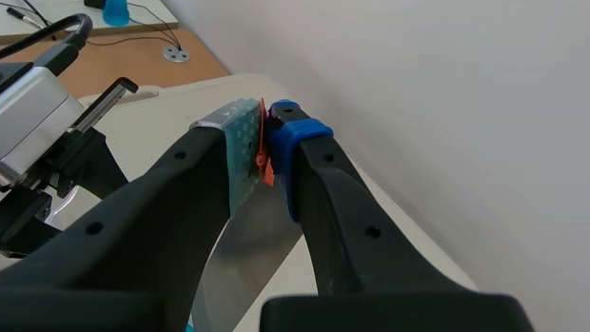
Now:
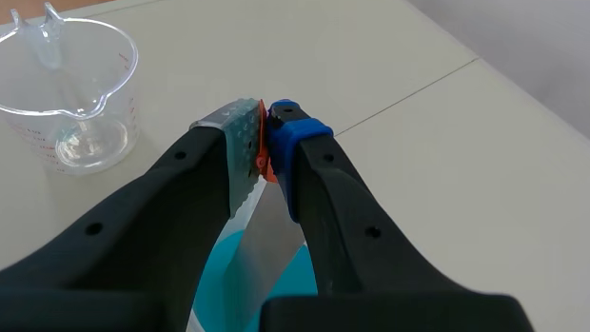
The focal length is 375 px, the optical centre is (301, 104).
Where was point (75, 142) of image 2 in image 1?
hidden
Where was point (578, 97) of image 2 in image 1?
[438, 195]
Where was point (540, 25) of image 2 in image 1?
[411, 138]
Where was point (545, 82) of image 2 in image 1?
[417, 181]
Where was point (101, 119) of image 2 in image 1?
hidden
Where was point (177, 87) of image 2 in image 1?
hidden
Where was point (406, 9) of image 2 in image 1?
hidden
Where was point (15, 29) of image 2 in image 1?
out of view
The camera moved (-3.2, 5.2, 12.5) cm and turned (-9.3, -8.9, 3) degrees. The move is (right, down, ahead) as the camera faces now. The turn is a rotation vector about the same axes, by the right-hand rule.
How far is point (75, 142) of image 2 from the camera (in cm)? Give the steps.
Match in image 1: hidden, so can't triangulate
Depth by eye ≈ 23.5 cm
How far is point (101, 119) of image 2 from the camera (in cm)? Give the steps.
Match in image 1: hidden, so can't triangulate
Depth by eye ≈ 22.8 cm
